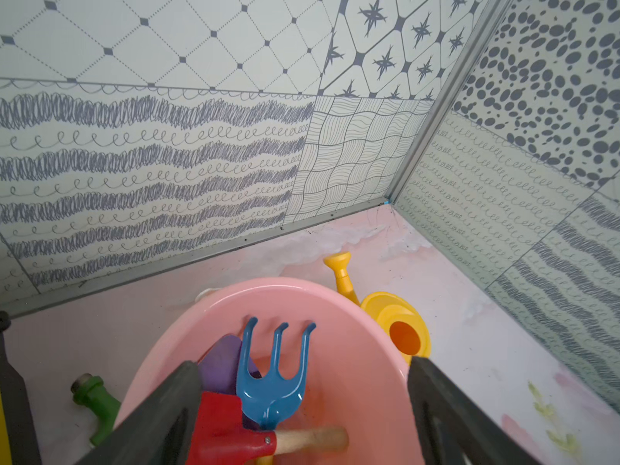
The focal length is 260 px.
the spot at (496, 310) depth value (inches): 22.9
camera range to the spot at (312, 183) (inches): 22.2
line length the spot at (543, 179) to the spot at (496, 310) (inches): 10.7
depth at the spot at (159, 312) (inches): 14.9
